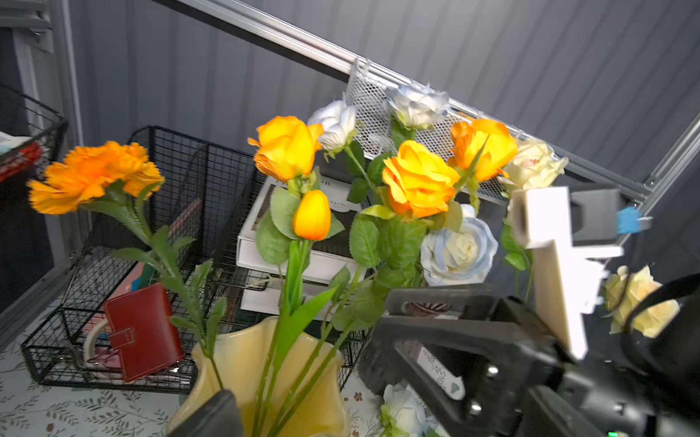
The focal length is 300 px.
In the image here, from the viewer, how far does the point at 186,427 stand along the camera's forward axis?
0.253 feet

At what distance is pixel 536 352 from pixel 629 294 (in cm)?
30.4

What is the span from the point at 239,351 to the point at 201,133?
1.390 feet

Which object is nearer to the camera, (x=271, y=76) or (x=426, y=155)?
(x=426, y=155)

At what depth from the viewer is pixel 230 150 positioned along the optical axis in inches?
23.28

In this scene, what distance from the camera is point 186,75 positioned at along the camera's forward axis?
1.755ft

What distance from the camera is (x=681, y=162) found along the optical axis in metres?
0.595

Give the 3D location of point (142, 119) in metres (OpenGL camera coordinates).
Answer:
(-0.358, 0.161, -0.568)

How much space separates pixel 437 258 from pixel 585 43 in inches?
21.46

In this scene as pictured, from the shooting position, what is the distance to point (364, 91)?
1.639 ft

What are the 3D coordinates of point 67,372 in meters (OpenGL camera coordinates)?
(-0.381, -0.198, -0.434)

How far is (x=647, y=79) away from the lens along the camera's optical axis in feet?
1.803

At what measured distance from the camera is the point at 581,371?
144 millimetres

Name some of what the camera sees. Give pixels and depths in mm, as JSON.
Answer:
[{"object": "red wallet", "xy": [144, 333], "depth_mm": 416}]

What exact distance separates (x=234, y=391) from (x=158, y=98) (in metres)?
0.480

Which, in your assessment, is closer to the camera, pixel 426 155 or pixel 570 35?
pixel 426 155

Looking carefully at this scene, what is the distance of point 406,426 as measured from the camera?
0.447 metres

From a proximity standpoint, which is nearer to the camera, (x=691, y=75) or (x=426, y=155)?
(x=426, y=155)
